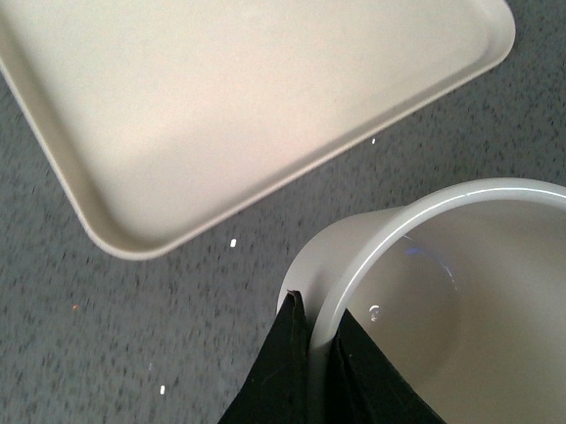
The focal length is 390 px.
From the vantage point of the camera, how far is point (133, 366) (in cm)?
20.7

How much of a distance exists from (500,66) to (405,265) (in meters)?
0.183

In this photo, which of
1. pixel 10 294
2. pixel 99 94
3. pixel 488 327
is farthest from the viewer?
pixel 99 94

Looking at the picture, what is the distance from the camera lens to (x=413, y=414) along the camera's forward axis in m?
0.062

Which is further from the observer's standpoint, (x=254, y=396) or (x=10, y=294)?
(x=10, y=294)

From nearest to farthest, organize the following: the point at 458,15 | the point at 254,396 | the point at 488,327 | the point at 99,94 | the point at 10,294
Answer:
1. the point at 254,396
2. the point at 488,327
3. the point at 10,294
4. the point at 99,94
5. the point at 458,15

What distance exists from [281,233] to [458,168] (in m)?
0.122

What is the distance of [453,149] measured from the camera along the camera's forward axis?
255 millimetres

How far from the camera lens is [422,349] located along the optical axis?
0.167 metres

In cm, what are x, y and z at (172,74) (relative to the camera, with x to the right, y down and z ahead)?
(-7.0, -8.7, 24.8)

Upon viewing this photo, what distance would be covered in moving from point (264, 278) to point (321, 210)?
0.053m

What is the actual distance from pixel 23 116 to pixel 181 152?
9.9cm

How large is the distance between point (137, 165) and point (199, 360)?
0.119 m

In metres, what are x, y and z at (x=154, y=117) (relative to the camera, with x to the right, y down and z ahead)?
(-0.080, -0.059, 0.241)

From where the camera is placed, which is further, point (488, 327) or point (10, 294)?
point (10, 294)

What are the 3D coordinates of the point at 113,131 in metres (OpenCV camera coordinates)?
(-0.104, -0.049, 0.236)

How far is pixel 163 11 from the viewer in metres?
0.257

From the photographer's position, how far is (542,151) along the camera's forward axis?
0.857ft

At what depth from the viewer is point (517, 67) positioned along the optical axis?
27.3 cm

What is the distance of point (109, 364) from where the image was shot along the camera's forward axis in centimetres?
20.6

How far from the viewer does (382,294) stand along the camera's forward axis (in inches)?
6.96

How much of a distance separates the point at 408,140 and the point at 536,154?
8.7 centimetres
